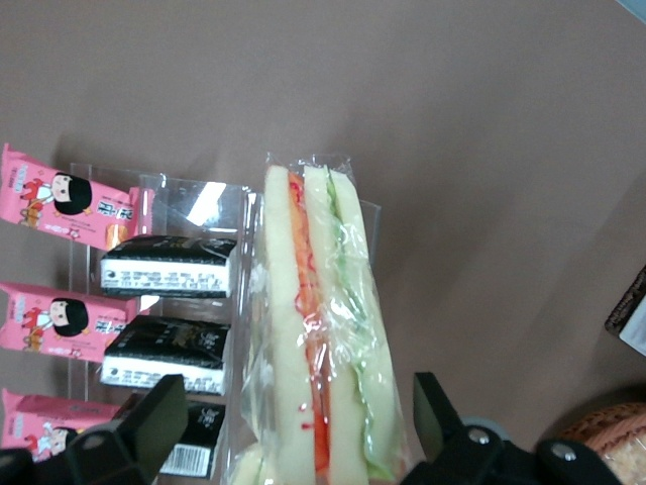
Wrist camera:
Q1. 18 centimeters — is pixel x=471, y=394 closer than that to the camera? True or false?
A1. False.

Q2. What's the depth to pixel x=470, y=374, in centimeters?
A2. 40.3 centimeters.

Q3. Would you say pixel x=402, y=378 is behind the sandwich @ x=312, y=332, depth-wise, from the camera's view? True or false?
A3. True.

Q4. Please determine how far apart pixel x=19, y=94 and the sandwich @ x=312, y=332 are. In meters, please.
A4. 0.362 meters.

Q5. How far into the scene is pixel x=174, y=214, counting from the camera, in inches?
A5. 13.9 inches.

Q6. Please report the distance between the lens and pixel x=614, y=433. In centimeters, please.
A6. 35.5 centimeters.

